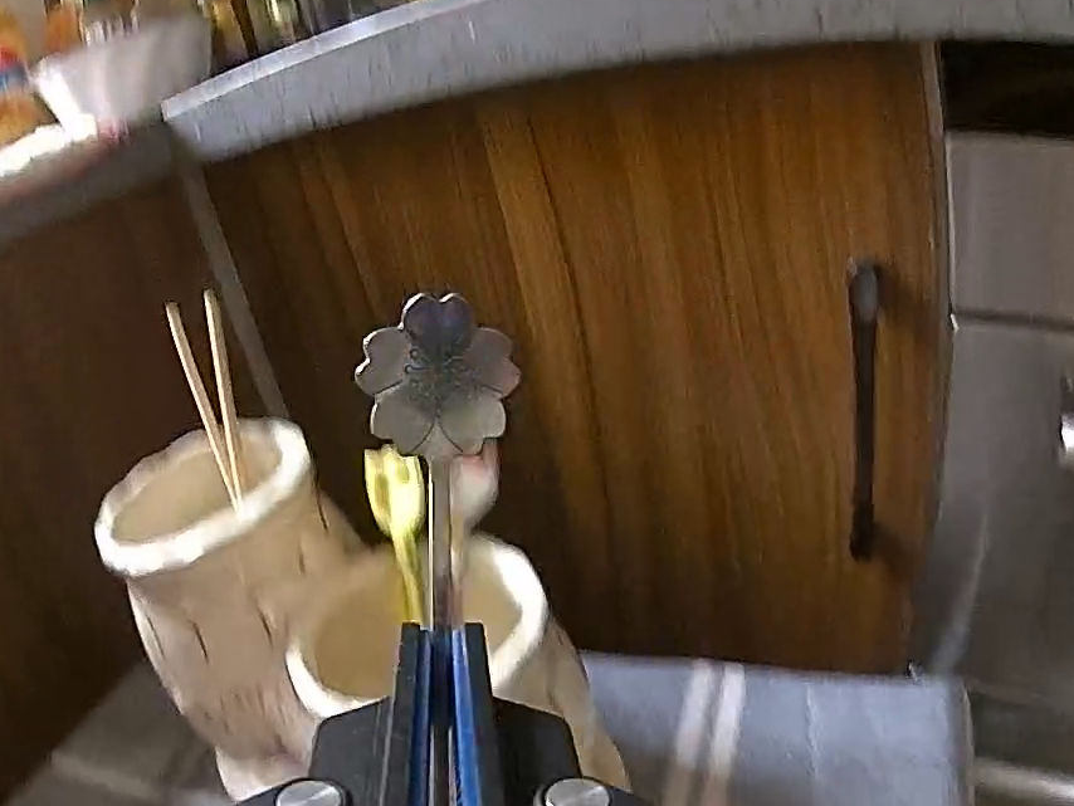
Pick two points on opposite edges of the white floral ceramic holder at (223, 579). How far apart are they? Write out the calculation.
Real size ≈ 8.6 cm
Opposite edges: (148, 654), (357, 543)
Apparent size = √((357 − 148)² + (654 − 543)²) = 237 px
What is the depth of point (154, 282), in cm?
52.4
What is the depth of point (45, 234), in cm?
45.2
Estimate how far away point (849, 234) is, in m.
0.283
